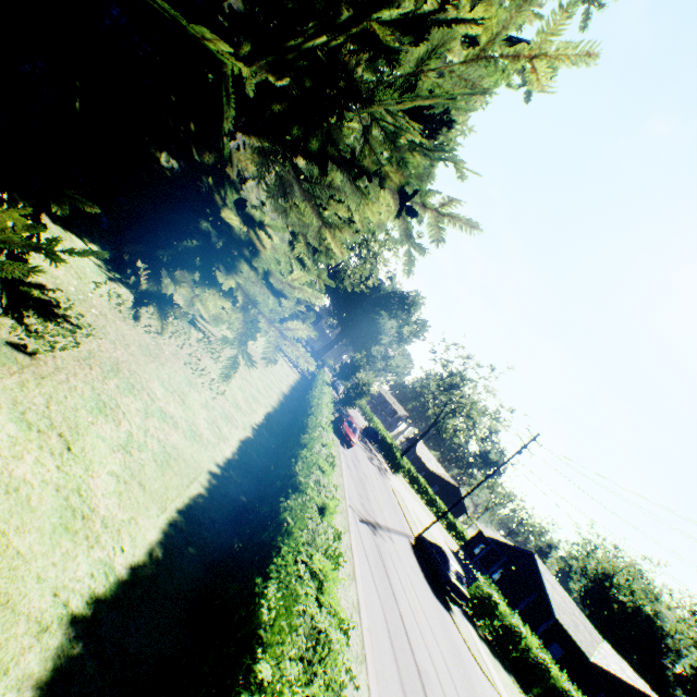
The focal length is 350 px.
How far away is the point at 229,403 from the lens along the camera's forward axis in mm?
11680

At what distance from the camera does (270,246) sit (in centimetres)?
469

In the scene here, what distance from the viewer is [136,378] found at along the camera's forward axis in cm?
775

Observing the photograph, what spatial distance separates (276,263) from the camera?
5438 millimetres

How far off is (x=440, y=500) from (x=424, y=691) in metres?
57.0

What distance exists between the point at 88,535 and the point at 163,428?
3.16 m

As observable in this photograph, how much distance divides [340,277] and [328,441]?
55.1 metres

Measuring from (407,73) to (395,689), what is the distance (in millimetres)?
11884

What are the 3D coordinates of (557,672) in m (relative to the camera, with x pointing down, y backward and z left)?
(21.12, -22.72, -13.60)

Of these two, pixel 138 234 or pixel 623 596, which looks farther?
pixel 623 596

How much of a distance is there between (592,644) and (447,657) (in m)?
26.8

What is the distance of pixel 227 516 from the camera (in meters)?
7.07

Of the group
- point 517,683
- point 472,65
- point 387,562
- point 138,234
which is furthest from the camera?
point 517,683

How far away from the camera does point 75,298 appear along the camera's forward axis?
25.8 feet

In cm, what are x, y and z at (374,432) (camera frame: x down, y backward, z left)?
(1252, -5169, -380)

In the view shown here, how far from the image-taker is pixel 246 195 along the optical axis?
5.20 metres

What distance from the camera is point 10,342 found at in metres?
5.34

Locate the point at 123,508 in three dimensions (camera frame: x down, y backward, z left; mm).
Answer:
(2300, -5023, 3242)

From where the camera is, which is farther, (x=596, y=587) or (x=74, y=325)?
(x=596, y=587)

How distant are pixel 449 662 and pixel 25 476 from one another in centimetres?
1505

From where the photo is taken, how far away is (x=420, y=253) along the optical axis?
5.61 m

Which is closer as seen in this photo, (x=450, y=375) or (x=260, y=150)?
(x=260, y=150)

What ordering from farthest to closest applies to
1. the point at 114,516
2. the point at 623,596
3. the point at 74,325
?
1. the point at 623,596
2. the point at 74,325
3. the point at 114,516
